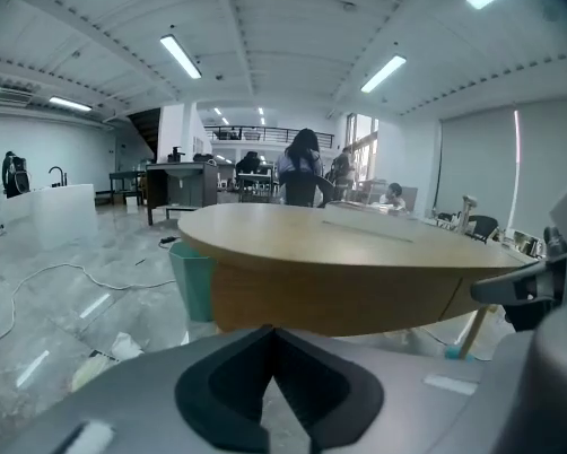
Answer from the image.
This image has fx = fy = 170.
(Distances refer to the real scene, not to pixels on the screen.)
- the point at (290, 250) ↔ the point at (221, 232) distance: 0.10 meters.
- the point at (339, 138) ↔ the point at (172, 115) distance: 5.88 meters.
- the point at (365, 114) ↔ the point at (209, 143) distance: 5.65 meters.
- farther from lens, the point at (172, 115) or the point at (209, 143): The point at (209, 143).
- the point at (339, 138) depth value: 6.46 meters.
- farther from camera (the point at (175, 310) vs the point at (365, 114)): The point at (365, 114).
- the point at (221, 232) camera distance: 0.21 meters.
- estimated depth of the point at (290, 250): 0.17 meters.
